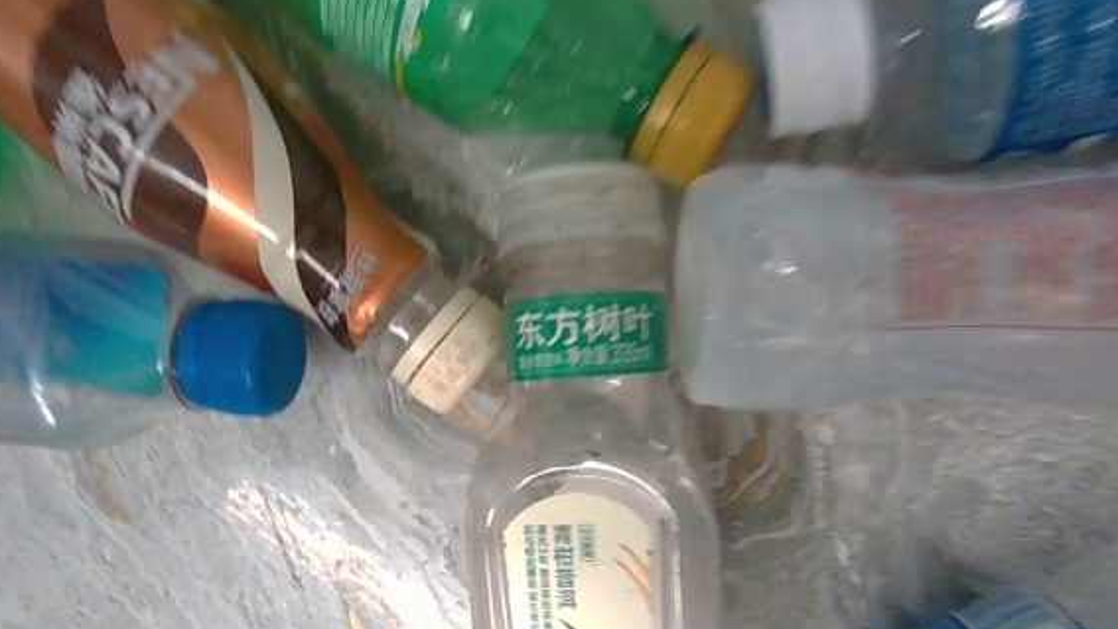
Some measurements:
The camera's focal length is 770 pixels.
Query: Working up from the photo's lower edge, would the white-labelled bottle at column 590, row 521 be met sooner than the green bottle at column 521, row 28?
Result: Yes.
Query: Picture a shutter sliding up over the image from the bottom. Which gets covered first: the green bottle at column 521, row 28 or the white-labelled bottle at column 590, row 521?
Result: The white-labelled bottle.
